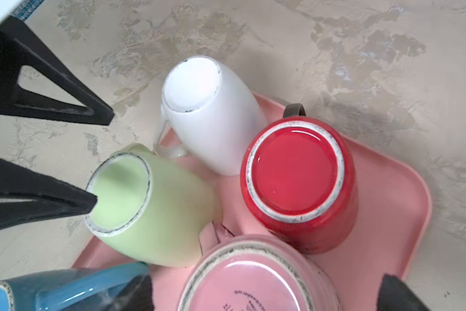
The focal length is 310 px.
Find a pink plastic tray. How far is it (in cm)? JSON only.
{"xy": [375, 252], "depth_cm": 25.6}
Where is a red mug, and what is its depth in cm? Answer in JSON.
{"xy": [299, 191], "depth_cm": 20.9}
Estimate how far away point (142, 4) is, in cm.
48.7
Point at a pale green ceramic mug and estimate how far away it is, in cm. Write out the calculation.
Location: (156, 204)
Edge pixels: (92, 177), (198, 236)
Apparent size = √((198 - 92)² + (236 - 177)²) = 121 px
Actual size ≈ 9.3 cm
Depth = focal length × actual size / apparent size = 310 × 9.3 / 121 = 23.8 cm
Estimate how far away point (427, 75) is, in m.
0.316
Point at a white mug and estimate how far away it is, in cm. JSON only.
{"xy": [211, 109], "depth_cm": 24.1}
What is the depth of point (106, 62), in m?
0.450
